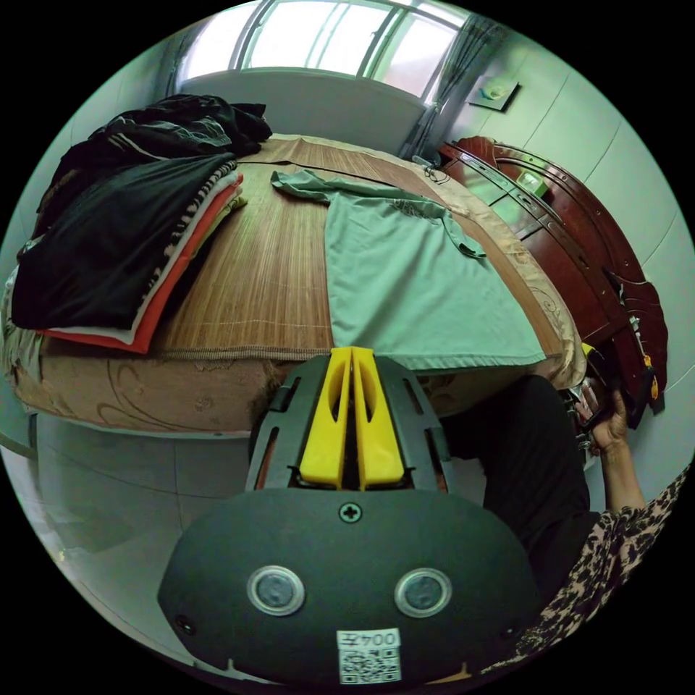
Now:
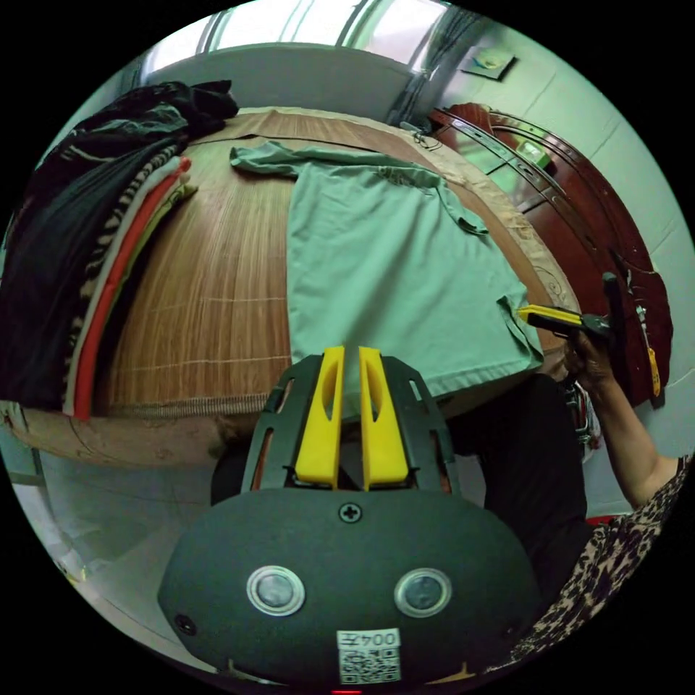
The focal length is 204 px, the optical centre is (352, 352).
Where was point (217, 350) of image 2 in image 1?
[275, 315]
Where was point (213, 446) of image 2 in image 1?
[256, 396]
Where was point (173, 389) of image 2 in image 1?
[234, 338]
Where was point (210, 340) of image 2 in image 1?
[269, 308]
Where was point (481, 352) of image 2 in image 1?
[475, 344]
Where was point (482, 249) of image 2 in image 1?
[479, 269]
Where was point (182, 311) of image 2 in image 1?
[245, 287]
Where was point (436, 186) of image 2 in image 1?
[441, 217]
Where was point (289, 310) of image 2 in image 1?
[329, 296]
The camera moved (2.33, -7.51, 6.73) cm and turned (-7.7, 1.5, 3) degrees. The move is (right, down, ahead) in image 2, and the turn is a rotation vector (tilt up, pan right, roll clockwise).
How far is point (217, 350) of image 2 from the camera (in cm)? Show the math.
Same point in image 1: (275, 315)
Lens distortion: too large to triangulate
Estimated depth: about 18.0 cm
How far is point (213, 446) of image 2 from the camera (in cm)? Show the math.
Same point in image 1: (256, 396)
Lens distortion: too large to triangulate
Estimated depth: about 18.1 cm
